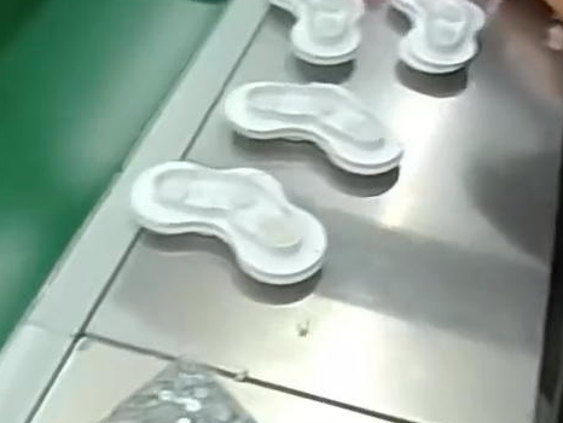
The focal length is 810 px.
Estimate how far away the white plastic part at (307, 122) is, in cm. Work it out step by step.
Edge pixels: (226, 96), (402, 159)
Physical size ≈ 15.3 cm
Apparent size = sqrt((402 - 226)^2 + (159 - 96)^2) = 187 px
Depth = focal length * physical size / apparent size = 810 * 15.3 / 187 = 66.3 cm
